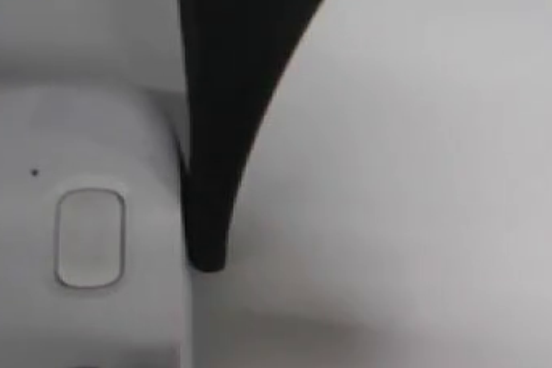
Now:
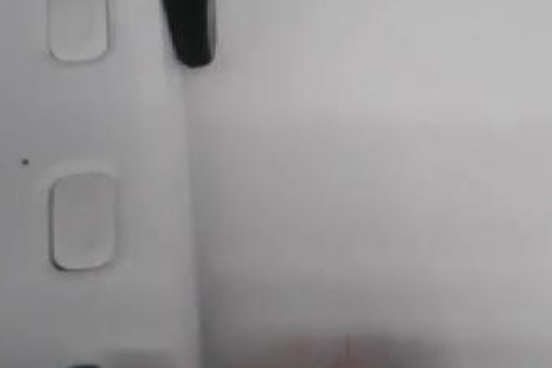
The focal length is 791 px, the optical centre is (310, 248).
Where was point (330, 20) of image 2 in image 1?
[348, 216]
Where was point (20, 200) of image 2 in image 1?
out of view
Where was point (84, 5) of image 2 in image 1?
[97, 222]
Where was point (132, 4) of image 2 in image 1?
[150, 222]
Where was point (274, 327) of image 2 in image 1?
out of view
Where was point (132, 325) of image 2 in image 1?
out of view
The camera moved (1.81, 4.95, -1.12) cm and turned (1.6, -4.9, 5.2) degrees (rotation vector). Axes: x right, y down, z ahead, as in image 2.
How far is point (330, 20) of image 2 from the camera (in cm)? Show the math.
Match in image 1: (348, 216)
Lens distortion: small
Corrected for the turn = (348, 216) rotated by (-1.6, 4.9, -5.2) degrees = (414, 232)
Disparity in y = 232 - 20 = 212 px
Pixels from centre = 232 - 248 = -16 px
Depth = (focal length * move down - pixels from centre * move ahead) / disparity = (791 * 4.95 - (-16) * (-1.12)) / 212 = (3915.45 - 17.92) / 212 = 3897.53 / 212 = 18.4 cm
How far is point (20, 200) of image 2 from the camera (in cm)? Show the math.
Match in image 1: out of view, so can't triangulate
Depth: about 14.2 cm
